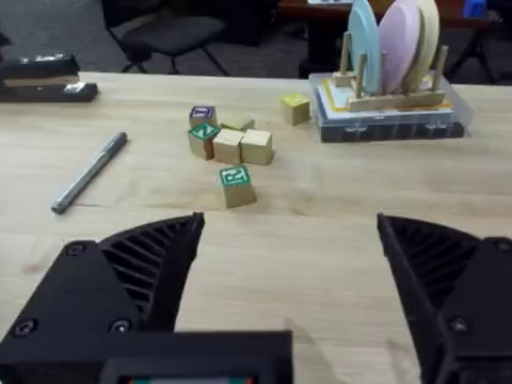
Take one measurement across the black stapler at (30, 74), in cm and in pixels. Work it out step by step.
Actual span ≈ 6.4 cm
Endpoints: (30, 59), (31, 102)
Span in the image = √((31 - 30)² + (102 - 59)²) = 43 px
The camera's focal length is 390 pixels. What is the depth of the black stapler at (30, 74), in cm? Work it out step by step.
Depth = focal length × actual span / span in the image = 390 × 6.4 / 43 = 58.0 cm
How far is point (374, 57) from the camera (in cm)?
44.2
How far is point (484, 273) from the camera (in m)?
0.125
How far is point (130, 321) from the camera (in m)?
0.111
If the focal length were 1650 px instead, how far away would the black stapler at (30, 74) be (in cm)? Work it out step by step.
Depth = focal length × actual span / span in the image = 1650 × 6.4 / 43 = 245.6 cm
